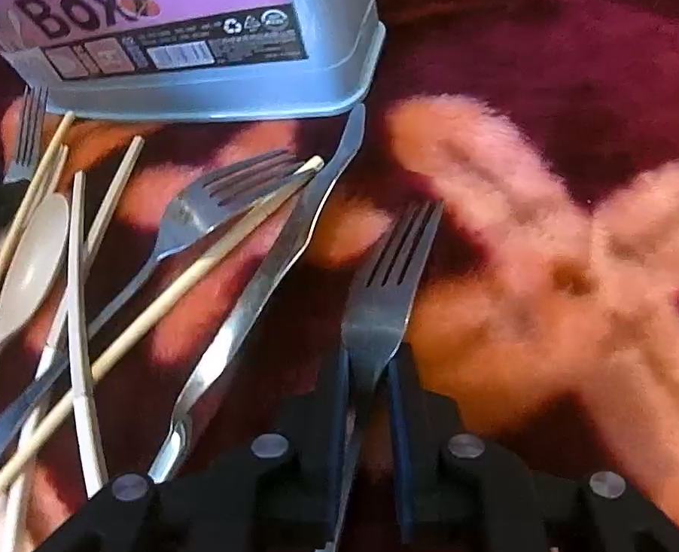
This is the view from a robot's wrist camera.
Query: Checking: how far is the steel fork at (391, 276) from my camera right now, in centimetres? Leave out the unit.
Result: 13.1
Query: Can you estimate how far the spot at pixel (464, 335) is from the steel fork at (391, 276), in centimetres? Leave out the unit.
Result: 2.7
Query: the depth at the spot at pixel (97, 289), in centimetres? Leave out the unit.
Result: 15.1
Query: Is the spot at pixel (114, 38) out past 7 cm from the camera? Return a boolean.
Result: true
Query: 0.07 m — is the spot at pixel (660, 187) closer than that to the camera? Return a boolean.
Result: false
